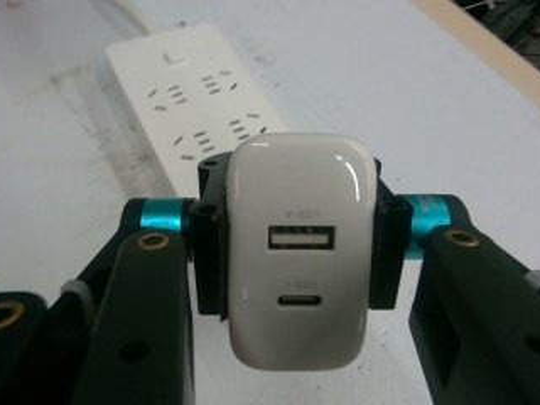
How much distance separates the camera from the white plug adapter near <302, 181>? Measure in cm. 9
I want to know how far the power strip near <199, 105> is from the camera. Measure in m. 0.24
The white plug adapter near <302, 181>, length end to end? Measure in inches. 2
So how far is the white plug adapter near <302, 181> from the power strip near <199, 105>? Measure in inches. 7
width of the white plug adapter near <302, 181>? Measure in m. 0.03
